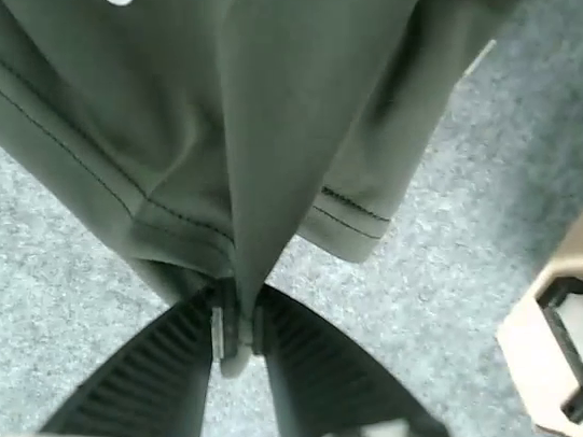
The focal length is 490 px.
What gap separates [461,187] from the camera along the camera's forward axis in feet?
0.608

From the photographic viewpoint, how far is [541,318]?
21.6 cm

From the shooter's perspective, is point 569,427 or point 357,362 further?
point 569,427

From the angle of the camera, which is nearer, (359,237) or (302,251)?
(359,237)

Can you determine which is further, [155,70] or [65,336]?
[65,336]

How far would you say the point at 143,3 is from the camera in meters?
0.137

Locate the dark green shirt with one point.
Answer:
[250, 110]

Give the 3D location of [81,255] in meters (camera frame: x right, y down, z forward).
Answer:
(-0.081, 0.014, 0.186)

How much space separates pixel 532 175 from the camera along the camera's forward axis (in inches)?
7.26

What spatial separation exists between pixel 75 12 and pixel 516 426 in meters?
0.249

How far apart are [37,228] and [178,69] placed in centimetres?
8.6

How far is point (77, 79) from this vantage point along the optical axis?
5.65 inches

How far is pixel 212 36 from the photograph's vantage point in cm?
14.1

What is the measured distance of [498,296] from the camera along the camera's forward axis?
20.4 cm

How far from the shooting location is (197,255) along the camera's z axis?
0.541 feet

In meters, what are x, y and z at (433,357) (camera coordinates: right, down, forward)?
(0.062, 0.060, 0.216)

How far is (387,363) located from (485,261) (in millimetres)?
61

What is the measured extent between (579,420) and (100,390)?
237 mm
